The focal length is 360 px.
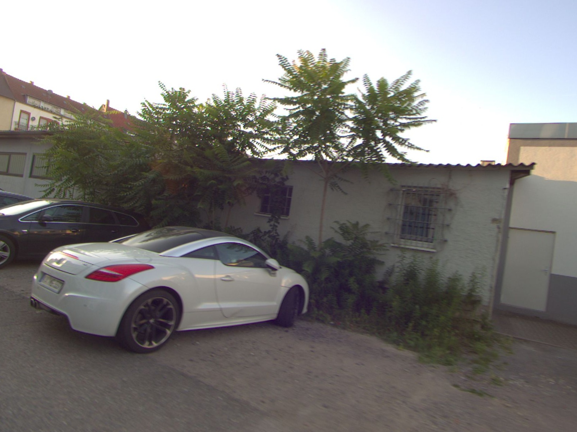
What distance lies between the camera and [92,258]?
3729 mm

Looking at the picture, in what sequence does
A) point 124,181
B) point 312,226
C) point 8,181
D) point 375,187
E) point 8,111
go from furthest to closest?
point 8,111 > point 8,181 > point 124,181 > point 312,226 > point 375,187

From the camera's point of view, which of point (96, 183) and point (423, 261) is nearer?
point (423, 261)

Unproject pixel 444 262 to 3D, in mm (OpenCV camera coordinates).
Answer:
(3097, 886, 7035)

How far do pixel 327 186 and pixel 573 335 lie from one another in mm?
5846

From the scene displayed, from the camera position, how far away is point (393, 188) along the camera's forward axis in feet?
25.1

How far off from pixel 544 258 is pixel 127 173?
37.1 ft

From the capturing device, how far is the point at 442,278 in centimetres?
675

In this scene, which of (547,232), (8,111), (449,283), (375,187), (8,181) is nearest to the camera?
(449,283)

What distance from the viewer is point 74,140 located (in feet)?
38.3

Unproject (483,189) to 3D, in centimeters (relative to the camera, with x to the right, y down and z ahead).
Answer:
(376, -49, 686)

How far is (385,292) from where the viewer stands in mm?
7370

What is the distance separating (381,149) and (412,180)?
1.09 metres

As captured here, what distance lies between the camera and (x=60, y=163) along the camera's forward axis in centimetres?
1220

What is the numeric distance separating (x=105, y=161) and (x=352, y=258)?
878cm

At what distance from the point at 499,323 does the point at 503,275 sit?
3.11 m

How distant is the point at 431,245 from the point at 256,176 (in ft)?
15.2

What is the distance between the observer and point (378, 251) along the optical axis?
751 cm

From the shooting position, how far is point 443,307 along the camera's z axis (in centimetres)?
643

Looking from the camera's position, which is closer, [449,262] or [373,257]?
[449,262]

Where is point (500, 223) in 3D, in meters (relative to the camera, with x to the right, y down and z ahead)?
(3.96, 0.14, 6.66)

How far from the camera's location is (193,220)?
8.98 meters

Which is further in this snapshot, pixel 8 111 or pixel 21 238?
pixel 8 111
